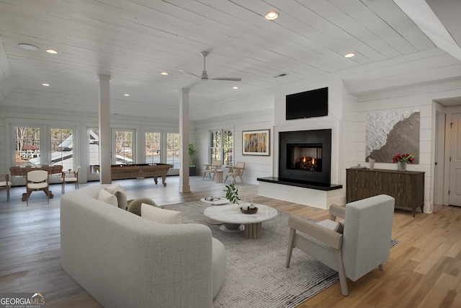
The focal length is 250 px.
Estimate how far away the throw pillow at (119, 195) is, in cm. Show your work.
Opposite edges: (108, 186), (126, 208)
Physical span ≈ 37.4 cm
Span in the image = √((126 − 108)² + (208 − 186)²) = 28 px
Distance from the camera = focal length × physical span / span in the image = 250 × 37.4 / 28 = 333.9 cm
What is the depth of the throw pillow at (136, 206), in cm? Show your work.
Opposite edges: (126, 209), (156, 203)
Physical span ≈ 35.9 cm
Span in the image = √((156 − 126)² + (209 − 203)²) = 31 px
Distance from the camera = focal length × physical span / span in the image = 250 × 35.9 / 31 = 289.5 cm
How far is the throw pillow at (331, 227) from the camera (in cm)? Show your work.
Opposite edges: (316, 223), (343, 233)
Physical span ≈ 31.9 cm
Span in the image = √((343 − 316)² + (233 − 223)²) = 29 px
Distance from the camera = focal length × physical span / span in the image = 250 × 31.9 / 29 = 275.0 cm
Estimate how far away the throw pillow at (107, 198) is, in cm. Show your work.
Opposite edges: (98, 194), (117, 202)
Physical span ≈ 22.2 cm
Span in the image = √((117 − 98)² + (202 − 194)²) = 21 px
Distance from the camera = focal length × physical span / span in the image = 250 × 22.2 / 21 = 264.3 cm
